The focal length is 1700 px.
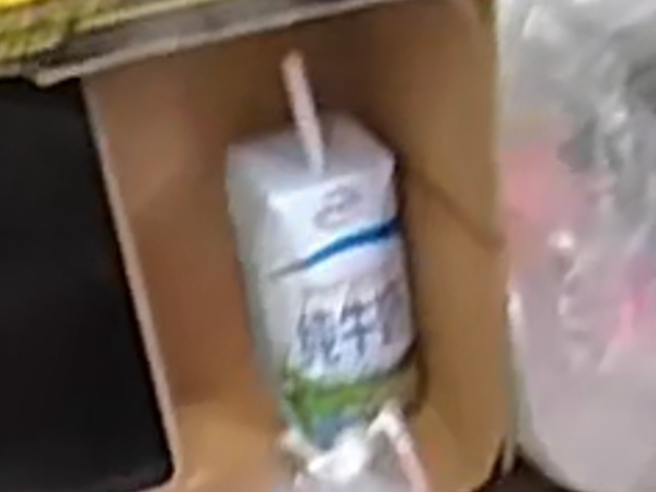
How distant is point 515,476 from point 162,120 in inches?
6.64

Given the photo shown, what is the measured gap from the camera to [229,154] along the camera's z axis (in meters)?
0.569

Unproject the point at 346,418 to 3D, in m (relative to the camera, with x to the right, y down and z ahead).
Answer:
(0.006, 0.059, 0.588)

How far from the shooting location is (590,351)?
0.511m

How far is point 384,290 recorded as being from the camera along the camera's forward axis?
0.575 metres

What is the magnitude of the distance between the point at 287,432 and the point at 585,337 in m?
0.128

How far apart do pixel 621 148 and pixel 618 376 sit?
0.283ft

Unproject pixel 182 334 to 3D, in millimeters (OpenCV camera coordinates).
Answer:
(-55, 34, 643)

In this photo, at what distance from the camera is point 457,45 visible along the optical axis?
49.3cm

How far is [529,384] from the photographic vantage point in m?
0.525

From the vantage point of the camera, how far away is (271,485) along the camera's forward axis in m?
0.570

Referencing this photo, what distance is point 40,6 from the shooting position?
1.610 feet

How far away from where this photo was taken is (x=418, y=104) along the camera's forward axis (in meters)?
0.532

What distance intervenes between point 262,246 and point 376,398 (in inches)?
2.97

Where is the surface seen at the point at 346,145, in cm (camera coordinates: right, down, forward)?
(0.6, -3.3, 56.0)

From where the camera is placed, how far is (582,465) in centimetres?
51.4

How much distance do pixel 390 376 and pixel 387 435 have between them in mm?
20
